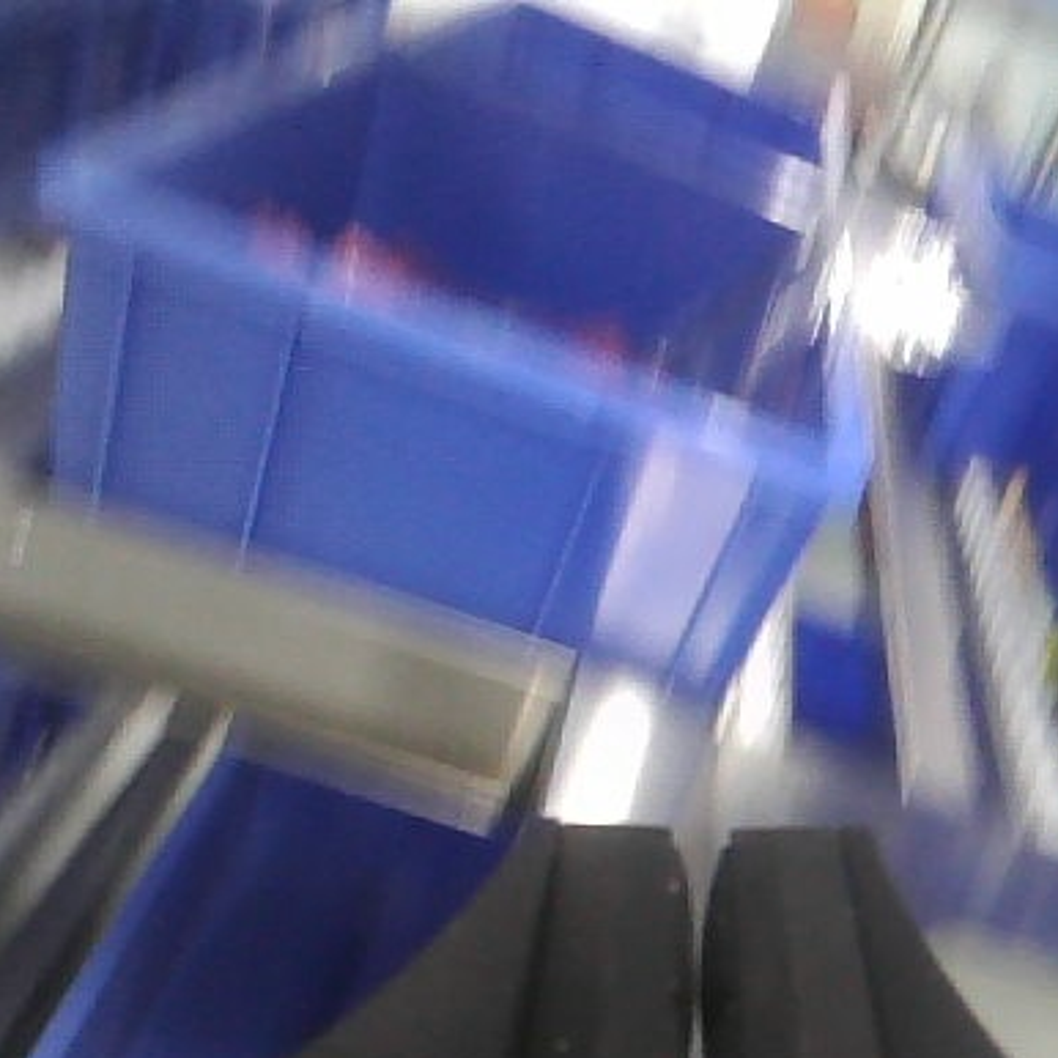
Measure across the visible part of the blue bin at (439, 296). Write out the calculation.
True size ≈ 35.6 cm
Edge pixels: (54, 177), (862, 428)
Size in the image = √((862 - 54)² + (428 - 177)²) = 846 px
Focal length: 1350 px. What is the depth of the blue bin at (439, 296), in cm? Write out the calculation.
Depth = focal length · true size / size in the image = 1350 · 35.6 / 846 = 56.8 cm
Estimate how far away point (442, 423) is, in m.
0.548
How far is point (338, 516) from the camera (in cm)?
58.0
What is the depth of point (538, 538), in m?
0.576
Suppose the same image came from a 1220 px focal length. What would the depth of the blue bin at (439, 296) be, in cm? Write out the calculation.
Depth = focal length · true size / size in the image = 1220 · 35.6 / 846 = 51.3 cm
